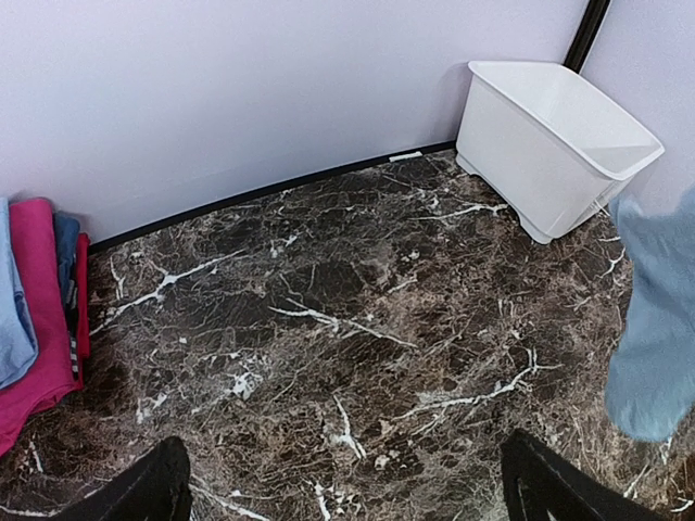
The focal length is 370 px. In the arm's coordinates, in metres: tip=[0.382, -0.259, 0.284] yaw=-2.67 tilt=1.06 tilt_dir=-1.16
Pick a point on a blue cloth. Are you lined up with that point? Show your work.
Blue cloth: at (17, 337)
Spot straight below the gripper: (315, 488)
Gap right in the picture ≈ -0.263 m
Gap up in the picture ≈ 0.076 m
Picture right, in the arm's axes = (cos(yaw), sin(yaw)) = (cos(-2.67), sin(-2.67)) = (-0.891, -0.454)
Picture up, in the arm's axes = (-sin(yaw), cos(yaw)) = (0.454, -0.891)
Move = gap right × picture right + gap up × picture up = -0.263 × (-0.891, -0.454) + 0.076 × (0.454, -0.891) = (0.269, 0.052) m
New position = tip + move = (0.382, -0.259) + (0.269, 0.052) = (0.651, -0.207) m
Distance to move = √(0.269² + 0.052²) = 0.274 m
Lined up (within 0.02 m)? 0.274 ≥ 0.02, so no
